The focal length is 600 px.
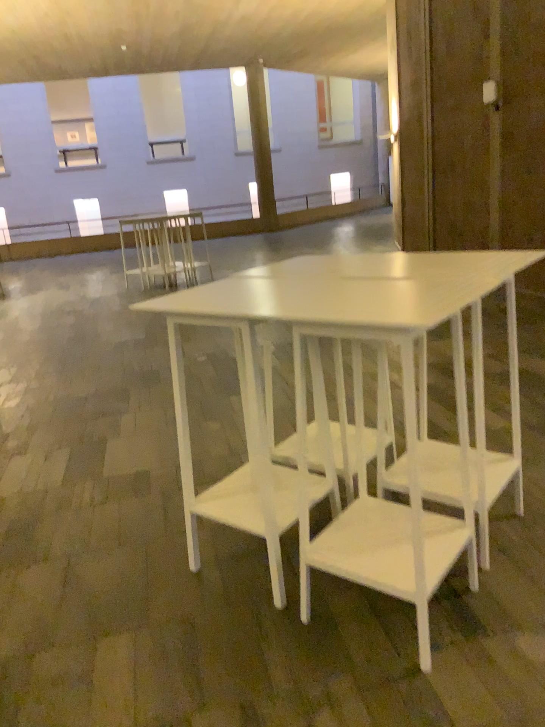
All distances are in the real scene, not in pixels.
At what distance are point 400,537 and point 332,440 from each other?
58 centimetres

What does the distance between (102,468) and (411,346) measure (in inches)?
98.3

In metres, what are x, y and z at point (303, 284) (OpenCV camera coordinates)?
(0.12, -0.27, 2.32)

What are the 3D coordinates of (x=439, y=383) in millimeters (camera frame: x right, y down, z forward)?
(1241, 205, 4434)

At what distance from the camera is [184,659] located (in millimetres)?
2102

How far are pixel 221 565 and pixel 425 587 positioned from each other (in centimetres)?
101

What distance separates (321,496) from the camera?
2660 mm

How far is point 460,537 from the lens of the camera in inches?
86.1

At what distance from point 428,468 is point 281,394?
189cm

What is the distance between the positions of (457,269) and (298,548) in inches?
47.4

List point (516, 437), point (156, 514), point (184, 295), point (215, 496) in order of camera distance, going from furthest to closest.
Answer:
point (156, 514)
point (516, 437)
point (215, 496)
point (184, 295)

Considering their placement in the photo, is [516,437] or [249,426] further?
[516,437]

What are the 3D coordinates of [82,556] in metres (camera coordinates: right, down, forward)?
(-0.87, 0.93, 2.78)

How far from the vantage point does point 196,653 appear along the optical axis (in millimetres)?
2121

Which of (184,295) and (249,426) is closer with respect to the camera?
(184,295)

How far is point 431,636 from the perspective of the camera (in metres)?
2.09

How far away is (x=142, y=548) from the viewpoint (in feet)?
9.17

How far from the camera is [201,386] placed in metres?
4.86

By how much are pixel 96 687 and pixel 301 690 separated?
68 cm

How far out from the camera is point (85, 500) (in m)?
3.29

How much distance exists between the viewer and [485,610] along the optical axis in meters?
2.19

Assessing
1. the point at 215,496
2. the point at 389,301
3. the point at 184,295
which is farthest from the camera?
the point at 215,496
